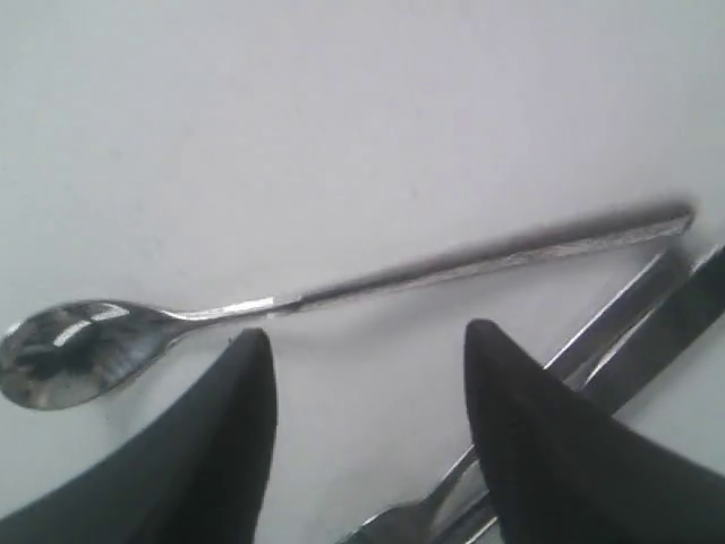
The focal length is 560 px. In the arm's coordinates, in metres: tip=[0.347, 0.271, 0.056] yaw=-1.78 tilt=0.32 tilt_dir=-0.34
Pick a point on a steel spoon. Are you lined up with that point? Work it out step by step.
Steel spoon: pixel (339, 288)
Spot straight below the gripper: (349, 347)
Offset right in the image: about -0.004 m
Offset up in the image: about 0.018 m
Image right, in the arm's axes = (cos(yaw), sin(yaw)) = (cos(-1.78), sin(-1.78)) = (-0.208, -0.978)
Image up, in the arm's axes = (-sin(yaw), cos(yaw)) = (0.978, -0.208)
Move = offset right * image right + offset up * image up = -0.004 * (-0.208, -0.978) + 0.018 * (0.978, -0.208) = (0.018, 0.000) m
Target = tip + move = (0.347, 0.271) + (0.018, 0.000) = (0.365, 0.271) m
Length of the move = sqrt(0.018^2 + 0.000^2) = 0.018 m
Lined up (within 0.02 m)? 0.018 < 0.02, so yes
